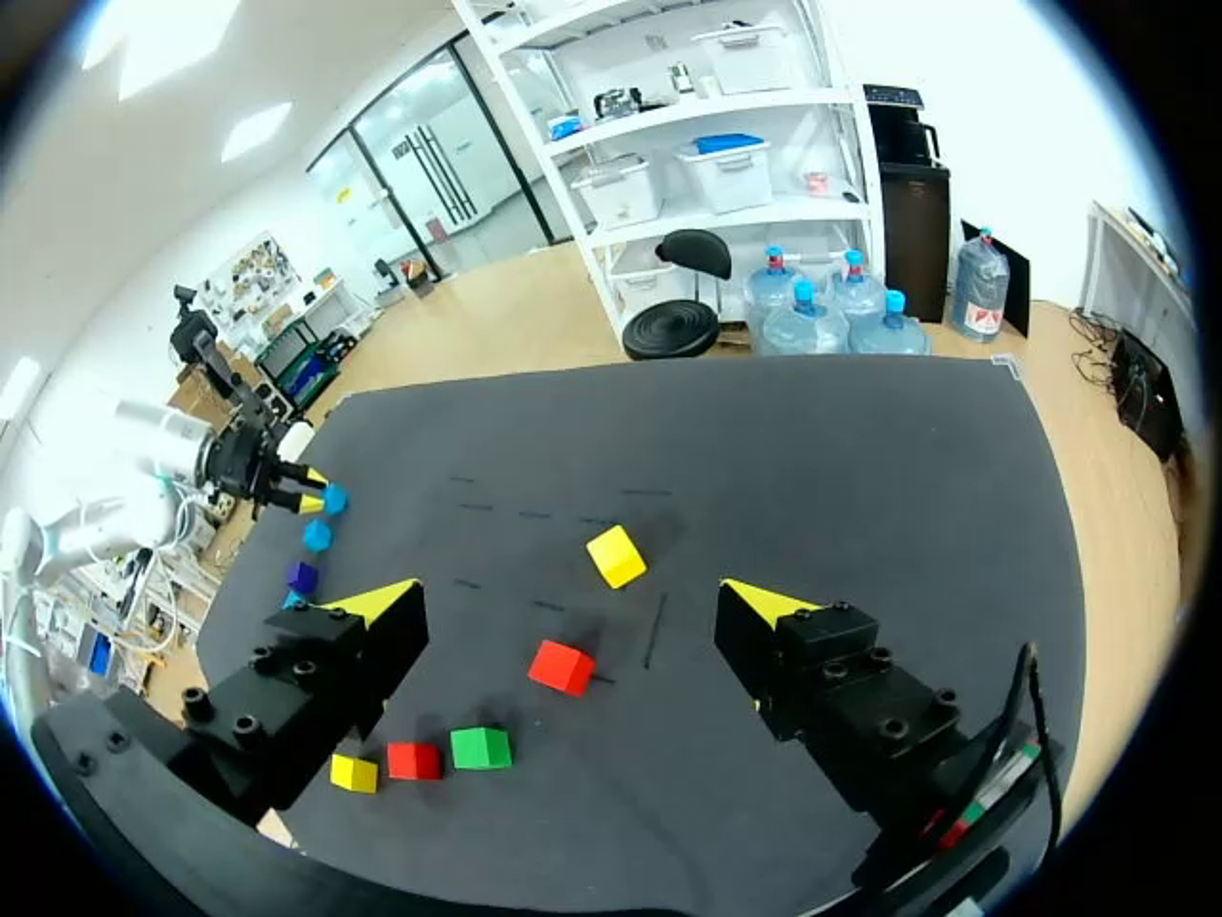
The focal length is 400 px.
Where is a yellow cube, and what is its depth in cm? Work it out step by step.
Location: (617, 558)
Opposite edges: (601, 534), (630, 579)
Apparent size = √((630 - 601)² + (579 - 534)²) = 54 px
True size ≈ 4.0 cm
Distance = focal length × true size / apparent size = 400 × 4.0 / 54 = 29.6 cm
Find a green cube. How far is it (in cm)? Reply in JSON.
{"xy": [482, 749], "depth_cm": 20.7}
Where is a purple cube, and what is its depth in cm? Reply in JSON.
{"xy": [302, 577], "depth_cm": 41.0}
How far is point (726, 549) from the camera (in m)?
0.280
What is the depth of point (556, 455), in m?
0.418
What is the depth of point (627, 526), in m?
0.329
